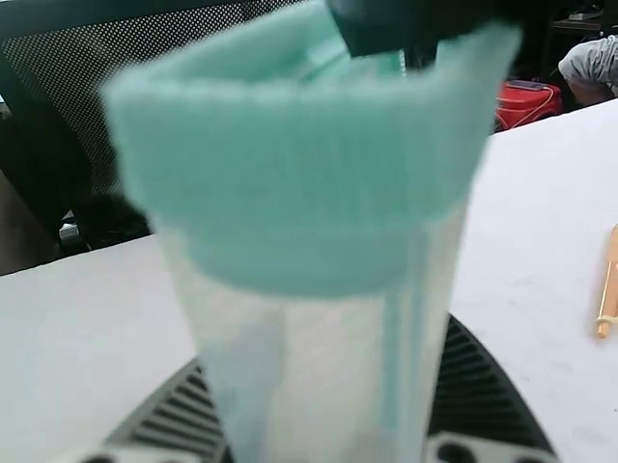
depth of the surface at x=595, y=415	21cm.
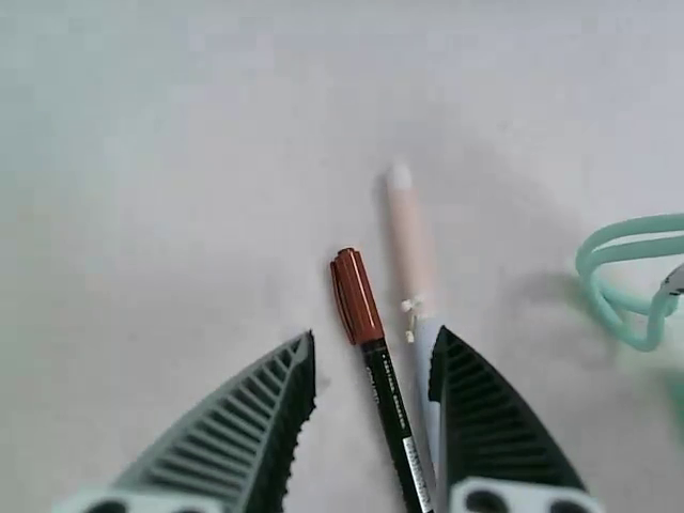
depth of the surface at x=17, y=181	23cm.
